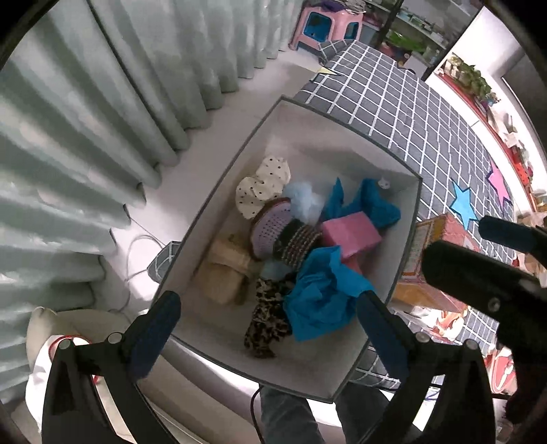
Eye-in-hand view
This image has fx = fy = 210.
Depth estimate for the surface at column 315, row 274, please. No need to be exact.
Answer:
around 18 cm
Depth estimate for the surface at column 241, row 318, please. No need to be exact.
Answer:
around 26 cm
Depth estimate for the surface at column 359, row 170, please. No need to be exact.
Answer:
around 27 cm
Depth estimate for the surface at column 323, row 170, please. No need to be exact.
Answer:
around 30 cm
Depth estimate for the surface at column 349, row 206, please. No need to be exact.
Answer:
around 26 cm
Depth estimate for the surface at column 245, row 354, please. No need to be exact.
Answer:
around 21 cm
